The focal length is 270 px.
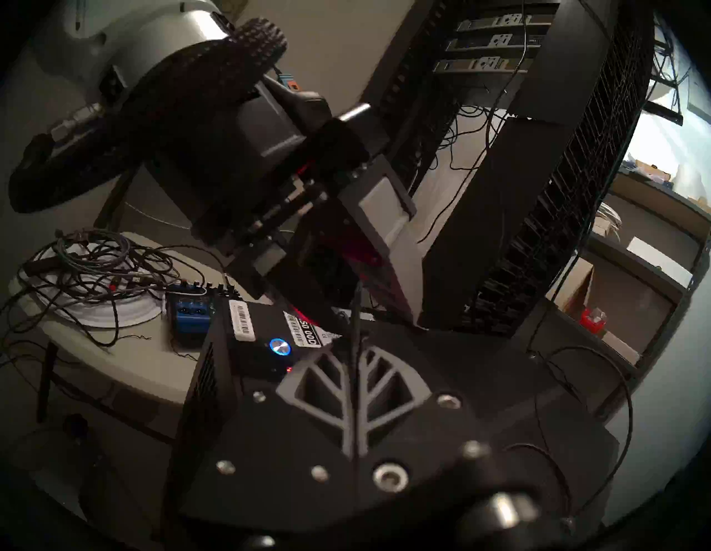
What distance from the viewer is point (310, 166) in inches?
3.76

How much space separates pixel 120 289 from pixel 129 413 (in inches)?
14.36

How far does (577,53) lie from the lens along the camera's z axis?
0.361 metres

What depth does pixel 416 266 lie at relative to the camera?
0.119 m

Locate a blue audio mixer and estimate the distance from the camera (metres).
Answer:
(191, 313), 0.421 metres

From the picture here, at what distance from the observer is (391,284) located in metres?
0.116

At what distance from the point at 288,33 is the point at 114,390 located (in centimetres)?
112.0

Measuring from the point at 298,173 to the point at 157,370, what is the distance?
41.2 cm

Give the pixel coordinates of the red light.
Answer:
(290,368)

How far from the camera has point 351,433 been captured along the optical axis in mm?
67

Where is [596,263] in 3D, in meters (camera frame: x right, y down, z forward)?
(1.269, -0.028, 1.220)

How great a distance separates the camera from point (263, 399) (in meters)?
0.073

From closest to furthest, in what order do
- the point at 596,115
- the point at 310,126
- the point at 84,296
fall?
the point at 310,126 < the point at 84,296 < the point at 596,115

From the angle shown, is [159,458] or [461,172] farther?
[461,172]

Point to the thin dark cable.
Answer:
(356, 304)

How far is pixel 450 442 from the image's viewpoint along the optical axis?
0.058 m

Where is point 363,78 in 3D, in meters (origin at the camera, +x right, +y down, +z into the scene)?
(0.042, -0.698, 0.923)

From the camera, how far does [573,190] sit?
18.21 inches

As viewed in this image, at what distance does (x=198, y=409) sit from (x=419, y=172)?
44.31 inches

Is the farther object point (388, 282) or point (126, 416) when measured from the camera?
point (126, 416)
